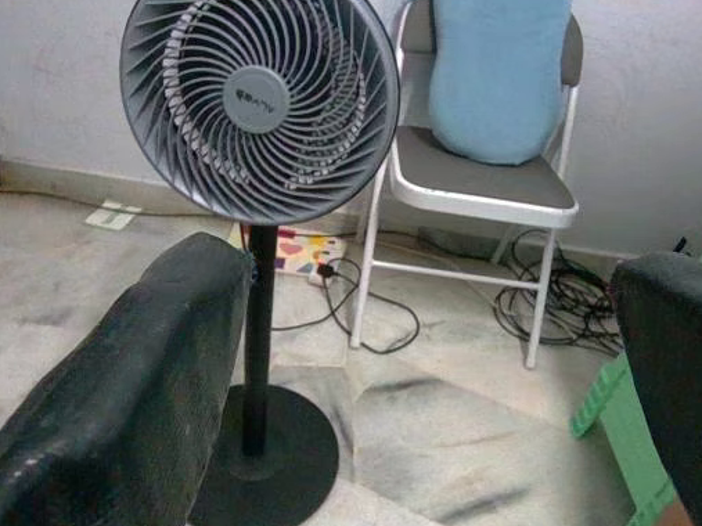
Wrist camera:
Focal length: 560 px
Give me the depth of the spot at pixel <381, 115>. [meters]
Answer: 0.512m
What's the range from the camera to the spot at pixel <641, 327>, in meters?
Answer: 0.089m
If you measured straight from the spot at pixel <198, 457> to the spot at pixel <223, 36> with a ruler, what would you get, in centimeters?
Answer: 48.1cm
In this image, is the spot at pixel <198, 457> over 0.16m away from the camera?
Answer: no
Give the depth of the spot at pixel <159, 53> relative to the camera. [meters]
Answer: 0.502m
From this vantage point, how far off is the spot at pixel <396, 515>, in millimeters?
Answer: 897mm
